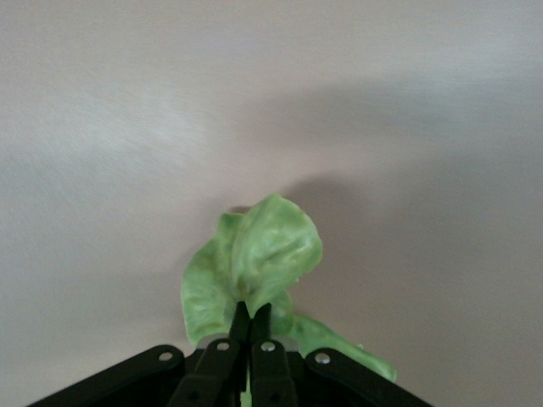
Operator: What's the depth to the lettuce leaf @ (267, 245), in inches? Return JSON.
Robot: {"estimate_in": 6.0}
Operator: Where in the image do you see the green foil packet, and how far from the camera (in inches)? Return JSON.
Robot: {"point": null, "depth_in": null}
